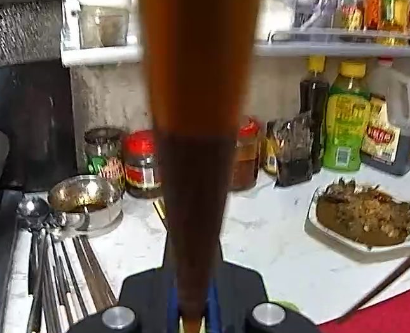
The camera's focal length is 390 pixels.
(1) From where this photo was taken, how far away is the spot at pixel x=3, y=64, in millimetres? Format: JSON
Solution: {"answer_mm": 609}
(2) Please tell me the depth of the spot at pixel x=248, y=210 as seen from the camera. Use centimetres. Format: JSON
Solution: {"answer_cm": 69.8}
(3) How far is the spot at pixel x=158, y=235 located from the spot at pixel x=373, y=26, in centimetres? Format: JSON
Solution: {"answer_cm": 56.6}
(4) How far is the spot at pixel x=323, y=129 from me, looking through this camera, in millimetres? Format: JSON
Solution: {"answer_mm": 808}
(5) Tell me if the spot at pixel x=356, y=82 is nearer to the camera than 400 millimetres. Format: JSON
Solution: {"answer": false}
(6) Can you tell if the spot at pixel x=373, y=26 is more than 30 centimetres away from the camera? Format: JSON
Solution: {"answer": true}
